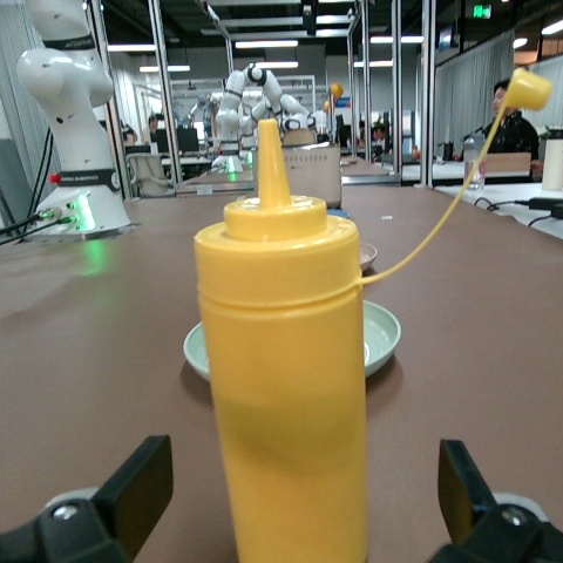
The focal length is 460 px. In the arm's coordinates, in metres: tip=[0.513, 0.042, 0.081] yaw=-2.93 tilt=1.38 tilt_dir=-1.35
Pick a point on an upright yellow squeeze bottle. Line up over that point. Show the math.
Upright yellow squeeze bottle: at (284, 352)
Going straight down, the gripper lands at: (309, 448)
Offset right in the image ≈ -0.006 m
Offset up in the image ≈ 0.001 m
Image right, in the arm's axes = (cos(yaw), sin(yaw)) = (cos(-2.93), sin(-2.93)) = (-0.978, -0.210)
Image up, in the arm's axes = (-sin(yaw), cos(yaw)) = (0.210, -0.978)
Move = offset right × image right + offset up × image up = -0.006 × (-0.978, -0.210) + 0.001 × (0.210, -0.978) = (0.006, 0.000) m
New position = tip + move = (0.513, 0.042) + (0.006, 0.000) = (0.519, 0.042) m
Distance to move = √(0.006² + 0.000²) = 0.006 m
Lined up before moving (within 0.02 m)? 0.006 < 0.02, so yes
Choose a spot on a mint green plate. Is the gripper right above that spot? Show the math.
Mint green plate: at (381, 337)
Going straight down, the gripper lands at: (309, 448)
Offset right in the image ≈ 0.050 m
Offset up in the image ≈ 0.260 m
Image right, in the arm's axes = (cos(yaw), sin(yaw)) = (cos(-2.93), sin(-2.93)) = (-0.978, -0.210)
Image up, in the arm's axes = (-sin(yaw), cos(yaw)) = (0.210, -0.978)
Move = offset right × image right + offset up × image up = 0.050 × (-0.978, -0.210) + 0.260 × (0.210, -0.978) = (0.006, -0.265) m
New position = tip + move = (0.513, 0.042) + (0.006, -0.265) = (0.519, -0.223) m
Distance to move = √(0.006² + (-0.265)²) = 0.265 m
Lined up (within 0.02 m)? 0.265 ≥ 0.02, so no
